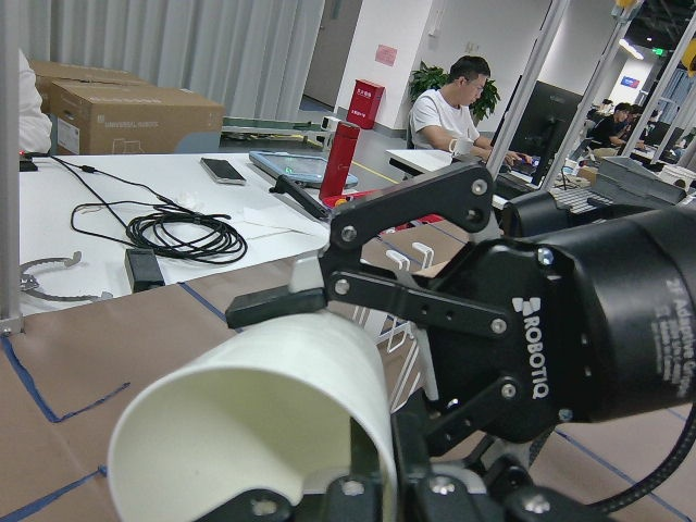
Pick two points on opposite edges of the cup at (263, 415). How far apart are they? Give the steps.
True size ≈ 7.9 cm
Opposite edges: (121, 417), (388, 415)
Apparent size = √((388 - 121)² + (417 - 415)²) = 267 px
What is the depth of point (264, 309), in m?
0.178
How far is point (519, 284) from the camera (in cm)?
18.0
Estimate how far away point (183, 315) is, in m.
0.653
